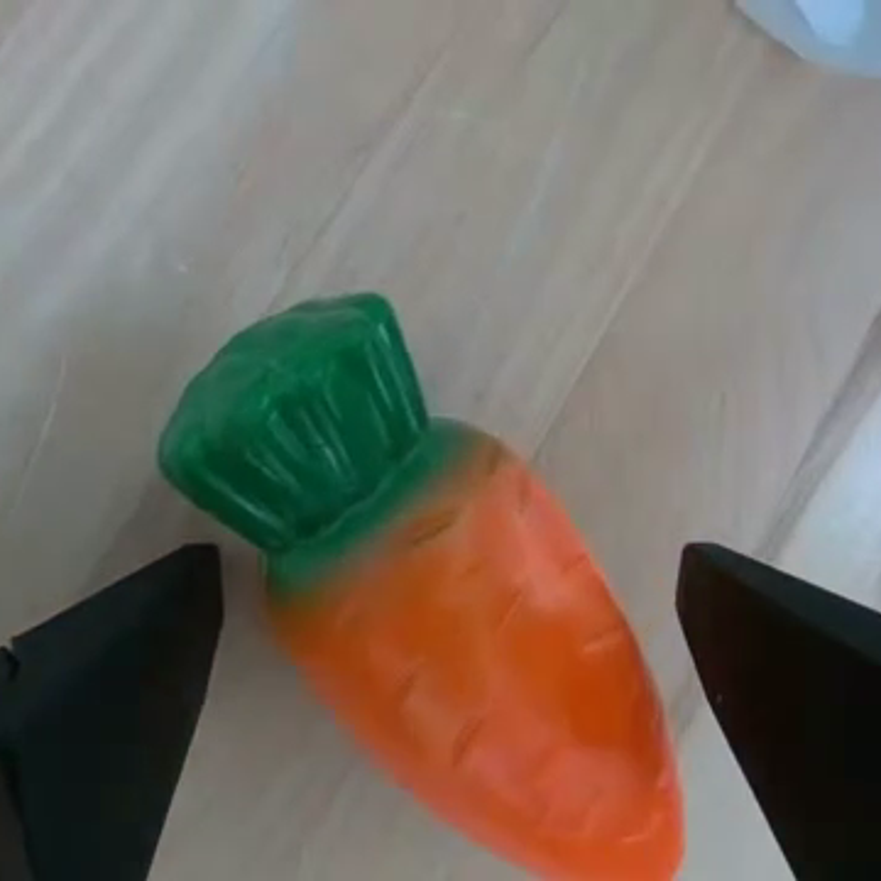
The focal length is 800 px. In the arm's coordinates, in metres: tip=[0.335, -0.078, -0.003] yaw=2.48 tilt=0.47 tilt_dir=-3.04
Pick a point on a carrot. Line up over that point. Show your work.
Carrot: pixel (446, 639)
Where the gripper would land: (453, 586)
Gap right in the image ≈ -0.008 m
Gap up in the image ≈ -0.003 m
Image right, in the arm's axes = (cos(yaw), sin(yaw)) = (cos(2.48), sin(2.48)) = (-0.789, 0.614)
Image up, in the arm's axes = (-sin(yaw), cos(yaw)) = (-0.614, -0.789)
Move = gap right · image right + gap up · image up = -0.008 · (-0.789, 0.614) + (-0.003) · (-0.614, -0.789) = (0.008, -0.003) m
Target = tip + move = (0.335, -0.078) + (0.008, -0.003) = (0.343, -0.081) m
Length of the move = √(0.008² + (-0.003)²) = 0.009 m
Lined up already (within 0.02 m)? 0.009 < 0.02, so yes
